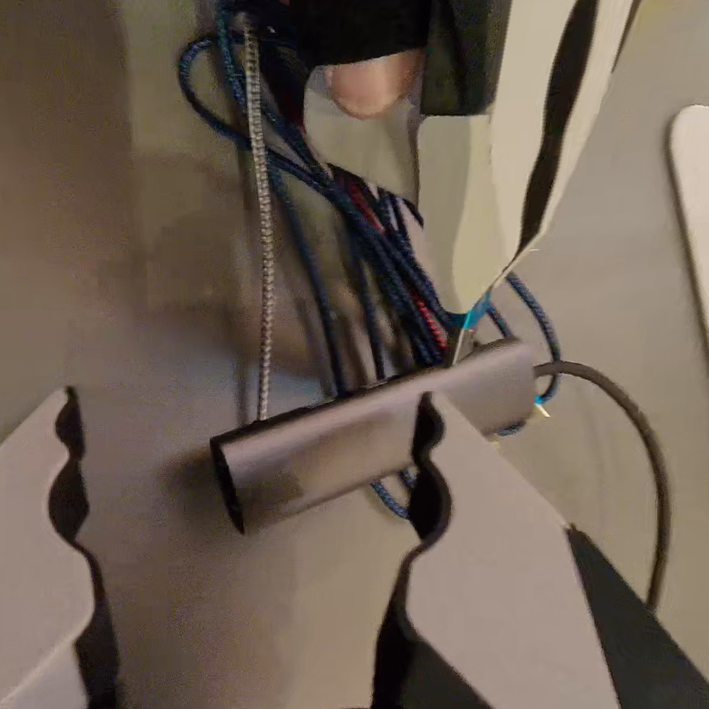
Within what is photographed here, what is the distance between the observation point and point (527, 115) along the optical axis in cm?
13.1

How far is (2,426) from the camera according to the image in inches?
5.06

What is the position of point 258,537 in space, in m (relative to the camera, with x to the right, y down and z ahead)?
(-0.031, 0.058, 0.158)

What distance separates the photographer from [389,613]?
0.259 feet

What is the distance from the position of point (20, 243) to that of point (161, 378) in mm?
56

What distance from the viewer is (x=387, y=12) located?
119 millimetres

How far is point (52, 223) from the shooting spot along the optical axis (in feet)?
0.495

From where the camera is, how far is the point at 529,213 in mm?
163

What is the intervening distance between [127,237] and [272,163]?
0.188ft

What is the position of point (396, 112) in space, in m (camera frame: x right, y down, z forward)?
(0.007, -0.054, 0.139)

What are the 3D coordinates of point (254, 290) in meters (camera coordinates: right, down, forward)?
(-0.035, -0.020, 0.181)

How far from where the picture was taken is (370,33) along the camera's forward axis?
0.397ft

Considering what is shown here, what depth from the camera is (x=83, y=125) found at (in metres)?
0.164

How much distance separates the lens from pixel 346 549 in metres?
0.173
